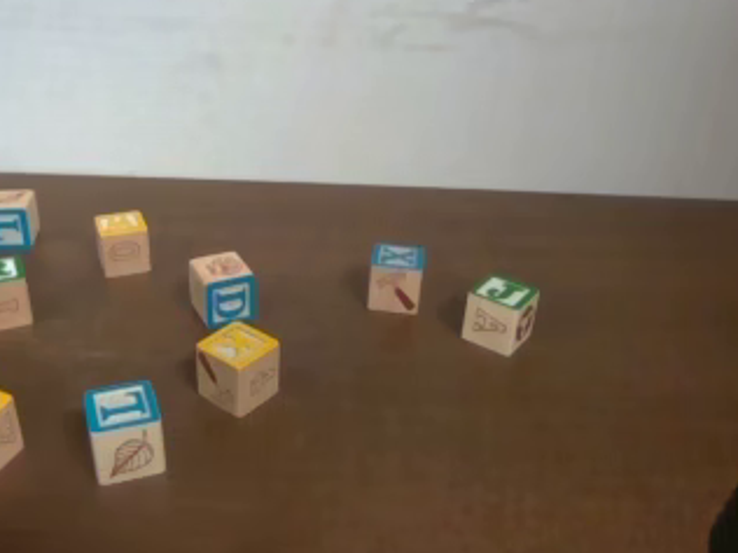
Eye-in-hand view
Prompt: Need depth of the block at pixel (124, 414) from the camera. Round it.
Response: 33 cm

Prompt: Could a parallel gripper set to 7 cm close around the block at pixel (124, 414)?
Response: yes

